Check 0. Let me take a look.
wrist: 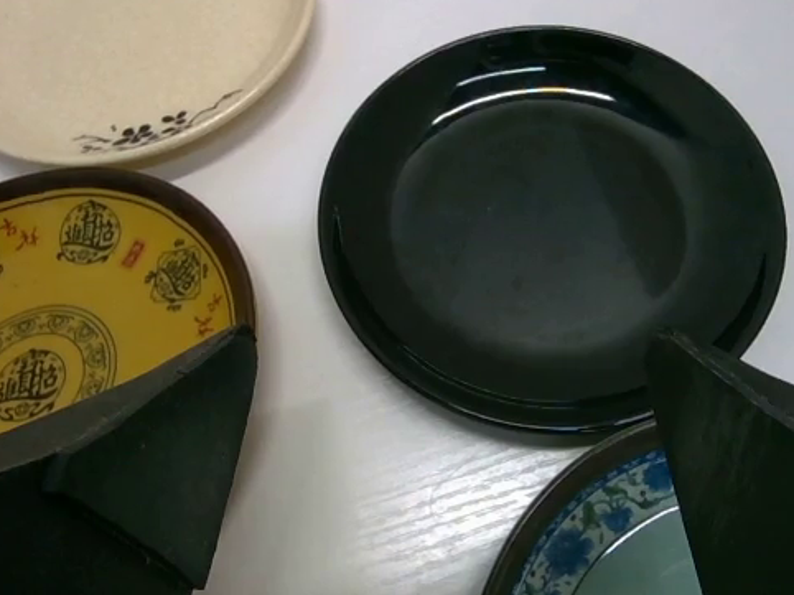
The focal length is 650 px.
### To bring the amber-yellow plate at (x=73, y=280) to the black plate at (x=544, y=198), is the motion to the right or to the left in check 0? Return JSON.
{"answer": "right"}

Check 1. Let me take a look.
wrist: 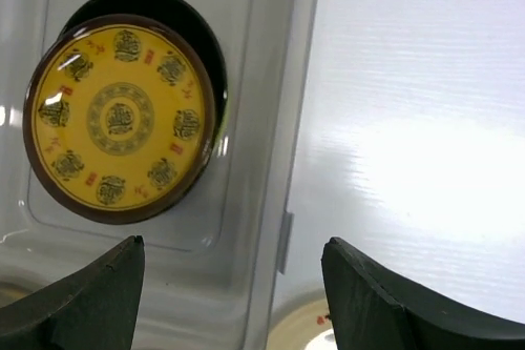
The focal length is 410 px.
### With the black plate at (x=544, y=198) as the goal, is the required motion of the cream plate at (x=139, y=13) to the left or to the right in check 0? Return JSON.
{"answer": "right"}

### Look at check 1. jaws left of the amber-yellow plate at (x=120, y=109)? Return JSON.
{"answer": false}

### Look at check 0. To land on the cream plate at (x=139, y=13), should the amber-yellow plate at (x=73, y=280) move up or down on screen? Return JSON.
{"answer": "up"}

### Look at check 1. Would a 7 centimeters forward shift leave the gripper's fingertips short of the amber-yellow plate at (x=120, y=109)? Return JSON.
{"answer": true}

